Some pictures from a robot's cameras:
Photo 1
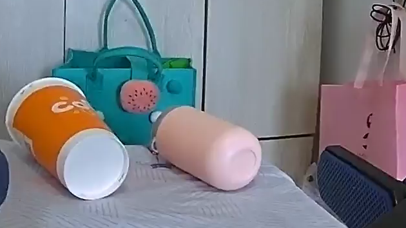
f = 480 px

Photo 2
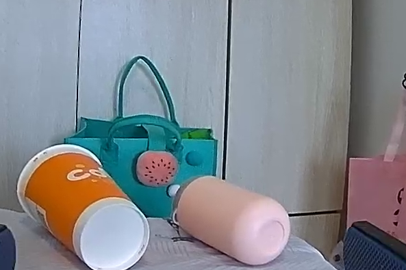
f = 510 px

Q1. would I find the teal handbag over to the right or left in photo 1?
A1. Left

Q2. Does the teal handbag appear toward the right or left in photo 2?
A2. Left

